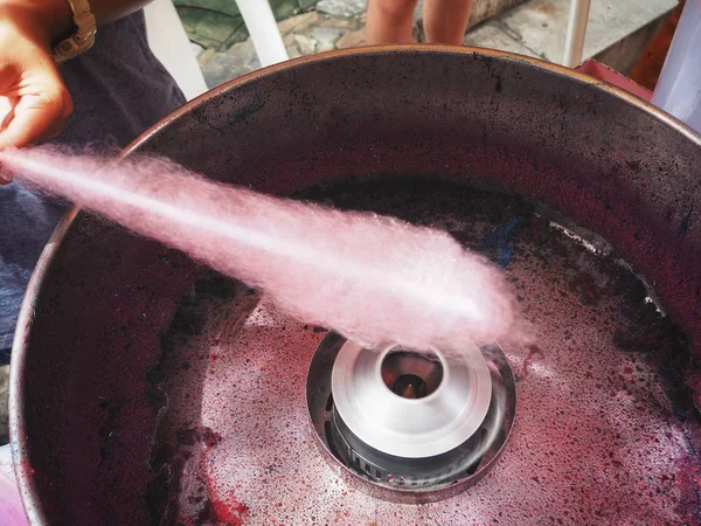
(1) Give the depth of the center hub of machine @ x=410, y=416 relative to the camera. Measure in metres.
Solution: 0.697 m
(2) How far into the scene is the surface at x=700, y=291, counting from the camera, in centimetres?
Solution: 74.2 cm
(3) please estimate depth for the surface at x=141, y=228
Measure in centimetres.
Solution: 75.8 cm
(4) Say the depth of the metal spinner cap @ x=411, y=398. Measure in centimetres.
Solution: 74.1 cm
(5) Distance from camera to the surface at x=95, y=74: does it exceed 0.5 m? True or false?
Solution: True
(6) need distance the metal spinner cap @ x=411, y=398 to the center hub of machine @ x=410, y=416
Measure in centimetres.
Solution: 4.5 cm
